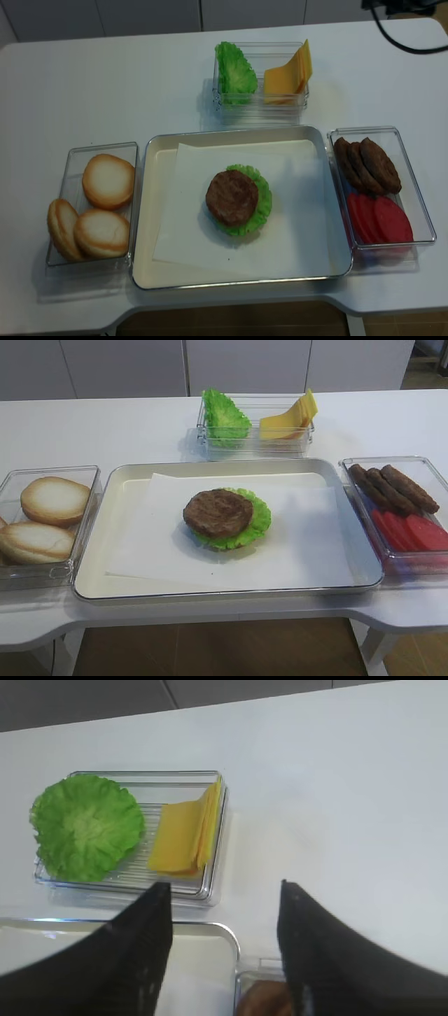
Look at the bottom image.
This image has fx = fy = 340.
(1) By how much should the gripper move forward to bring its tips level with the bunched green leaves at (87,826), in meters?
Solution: Approx. 0.271 meters
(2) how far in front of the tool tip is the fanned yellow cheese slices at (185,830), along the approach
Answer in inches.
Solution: Approx. 9.8 inches
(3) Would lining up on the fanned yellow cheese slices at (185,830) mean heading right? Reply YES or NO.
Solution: NO
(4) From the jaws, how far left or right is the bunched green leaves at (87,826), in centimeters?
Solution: Left 15.8 centimeters
